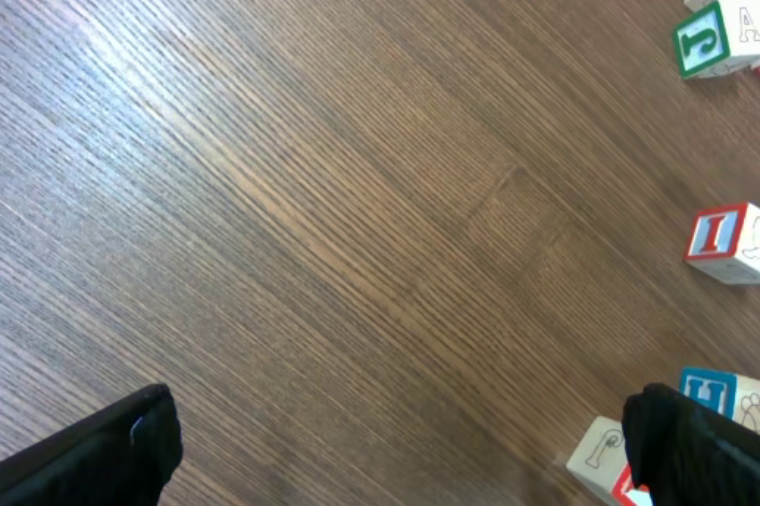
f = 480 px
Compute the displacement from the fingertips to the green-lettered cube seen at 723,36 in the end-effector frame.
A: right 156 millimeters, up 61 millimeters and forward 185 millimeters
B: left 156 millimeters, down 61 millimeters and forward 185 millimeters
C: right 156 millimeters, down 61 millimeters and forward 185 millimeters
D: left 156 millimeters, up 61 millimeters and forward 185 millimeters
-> A
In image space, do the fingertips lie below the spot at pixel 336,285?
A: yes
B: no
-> A
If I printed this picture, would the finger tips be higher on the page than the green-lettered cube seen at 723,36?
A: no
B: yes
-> A
